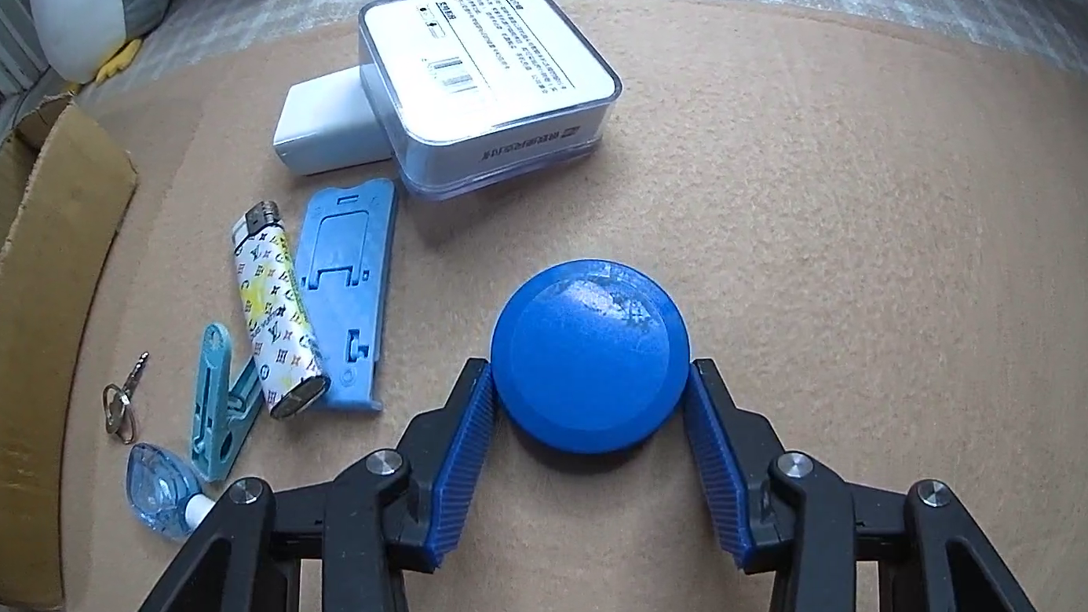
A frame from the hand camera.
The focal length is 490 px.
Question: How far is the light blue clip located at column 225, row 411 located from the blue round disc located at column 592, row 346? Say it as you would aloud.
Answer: Eleven centimetres

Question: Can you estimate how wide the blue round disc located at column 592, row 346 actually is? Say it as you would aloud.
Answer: Five centimetres

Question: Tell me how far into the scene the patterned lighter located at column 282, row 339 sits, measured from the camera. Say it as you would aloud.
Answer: Eleven centimetres

